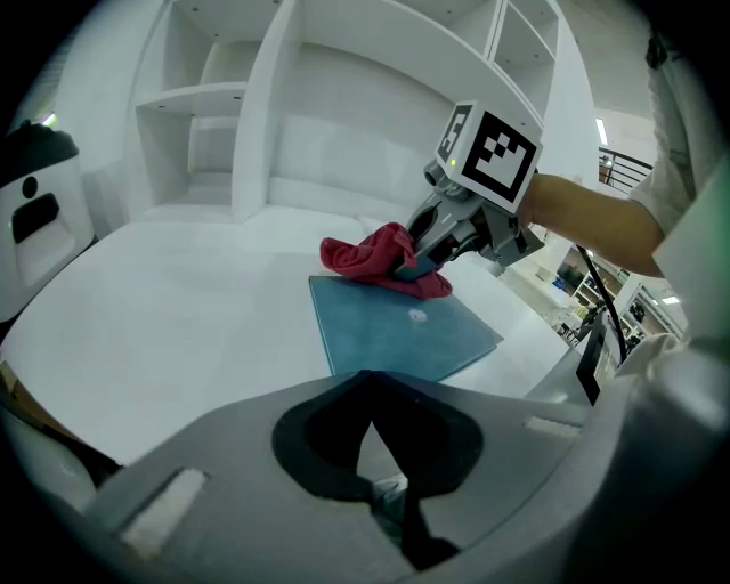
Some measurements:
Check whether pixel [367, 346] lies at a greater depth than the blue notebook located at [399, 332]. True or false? False.
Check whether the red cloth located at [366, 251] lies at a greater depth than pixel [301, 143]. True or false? False.
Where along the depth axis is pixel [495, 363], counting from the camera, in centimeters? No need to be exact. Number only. 16
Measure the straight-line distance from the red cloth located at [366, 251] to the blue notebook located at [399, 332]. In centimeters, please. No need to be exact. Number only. 9
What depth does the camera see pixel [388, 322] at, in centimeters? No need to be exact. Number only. 16
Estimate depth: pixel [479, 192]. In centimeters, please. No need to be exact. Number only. 10
